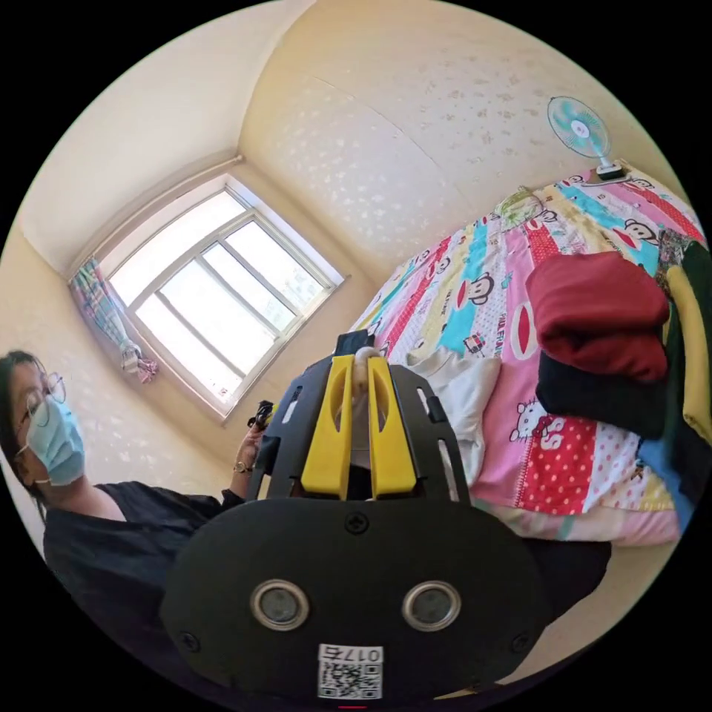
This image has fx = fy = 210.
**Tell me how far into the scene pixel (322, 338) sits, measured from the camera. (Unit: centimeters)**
The camera is 192.7 centimeters from pixel (322, 338).

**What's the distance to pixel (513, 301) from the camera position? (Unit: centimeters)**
48.9 centimeters.

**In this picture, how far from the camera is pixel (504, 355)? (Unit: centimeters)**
I'd estimate 41.2 centimeters.

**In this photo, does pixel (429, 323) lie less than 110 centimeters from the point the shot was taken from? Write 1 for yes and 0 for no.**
1

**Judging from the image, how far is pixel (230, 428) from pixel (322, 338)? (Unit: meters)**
Best guess: 1.156 meters.

